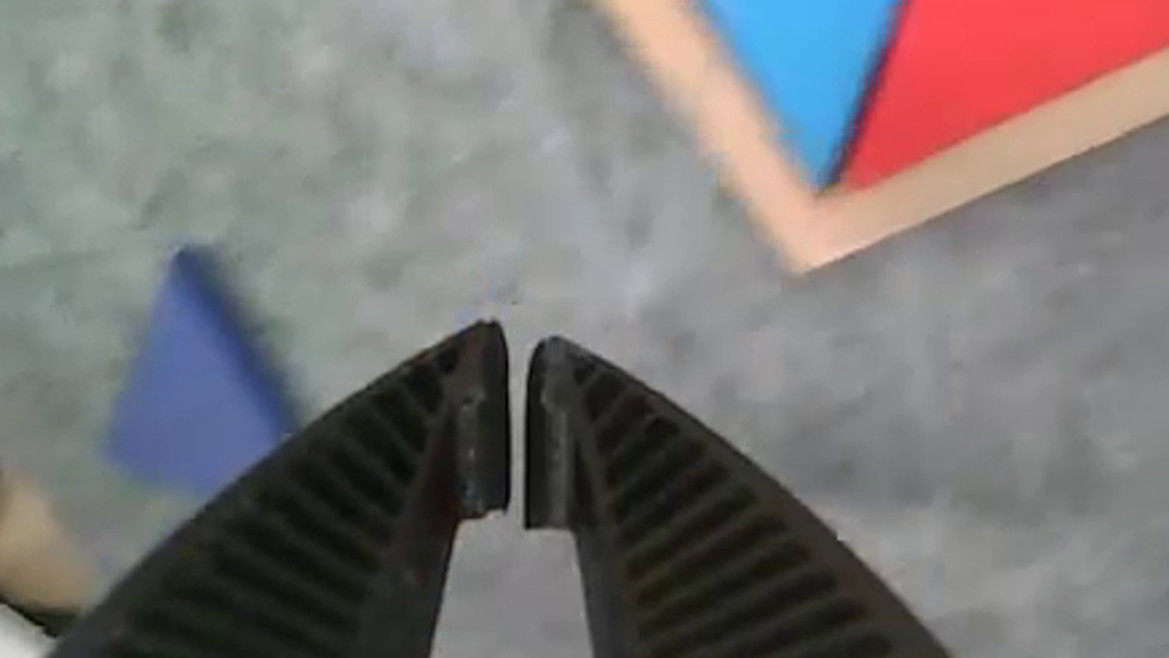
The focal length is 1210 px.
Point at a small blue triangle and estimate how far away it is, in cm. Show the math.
Pixel: (201, 410)
Edge pixels: (138, 352), (293, 412)
Size in pixels = sqrt((293 - 138)^2 + (412 - 352)^2) = 166 px
Real size: about 2.8 cm
Distance from the camera = focal length * real size / size in pixels = 1210 * 2.8 / 166 = 20.4 cm
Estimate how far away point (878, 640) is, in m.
0.087
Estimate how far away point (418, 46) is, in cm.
17.8
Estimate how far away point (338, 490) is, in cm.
10.0
